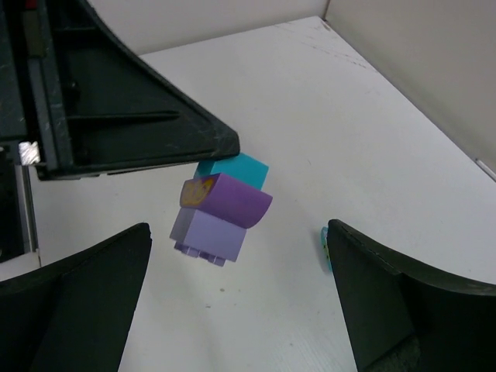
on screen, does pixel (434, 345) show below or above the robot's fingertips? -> below
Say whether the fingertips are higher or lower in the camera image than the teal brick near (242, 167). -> lower
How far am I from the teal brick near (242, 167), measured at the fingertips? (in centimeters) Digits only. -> 3.7
